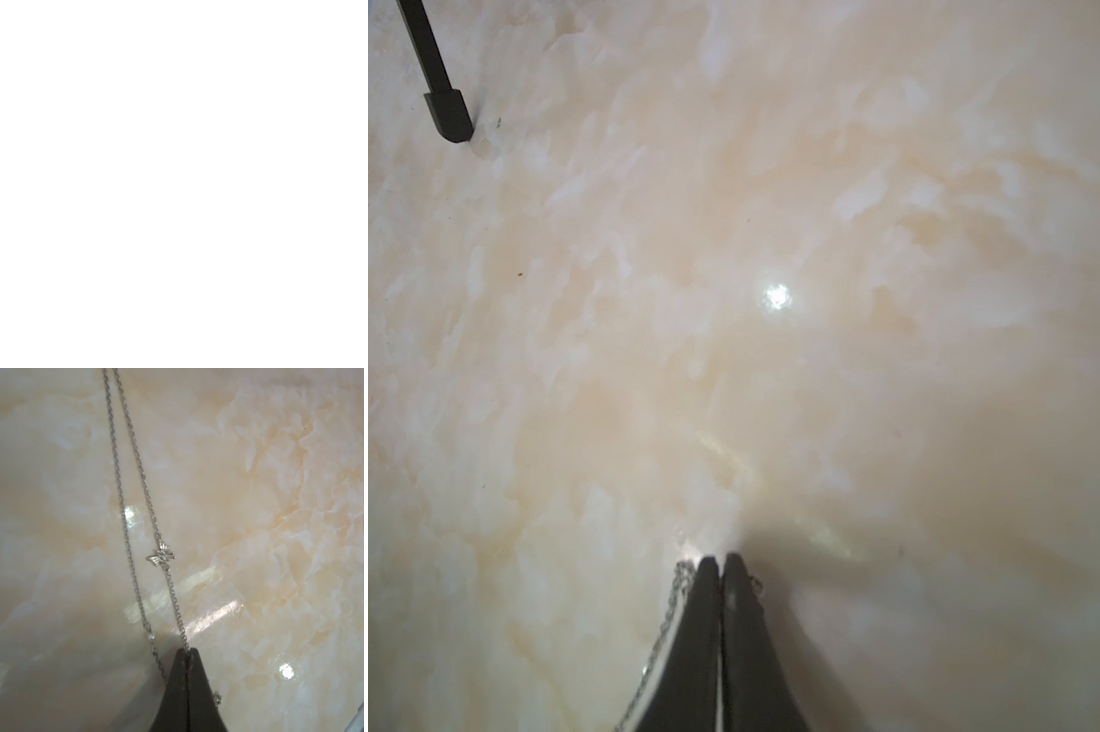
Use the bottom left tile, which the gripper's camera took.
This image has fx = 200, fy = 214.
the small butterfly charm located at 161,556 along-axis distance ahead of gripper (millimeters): 24
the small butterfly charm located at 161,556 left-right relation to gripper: left
